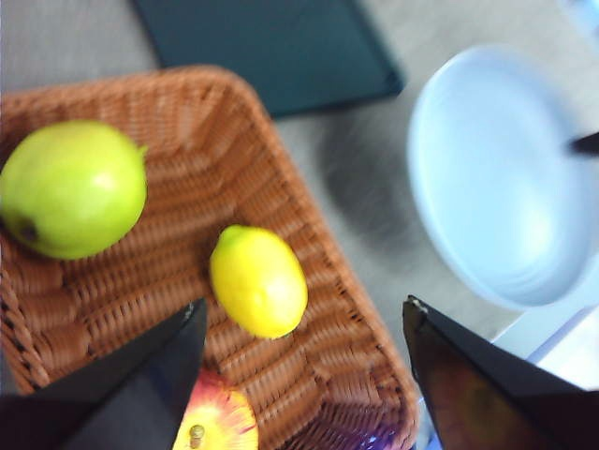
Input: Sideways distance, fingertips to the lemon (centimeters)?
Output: left 2.9 cm
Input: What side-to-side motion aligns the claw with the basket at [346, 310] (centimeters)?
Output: right 2.8 cm
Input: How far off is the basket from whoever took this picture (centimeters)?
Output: 29.7 cm
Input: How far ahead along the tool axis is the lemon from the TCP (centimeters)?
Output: 11.9 cm
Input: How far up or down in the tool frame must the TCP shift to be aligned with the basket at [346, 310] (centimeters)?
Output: down 8.8 cm
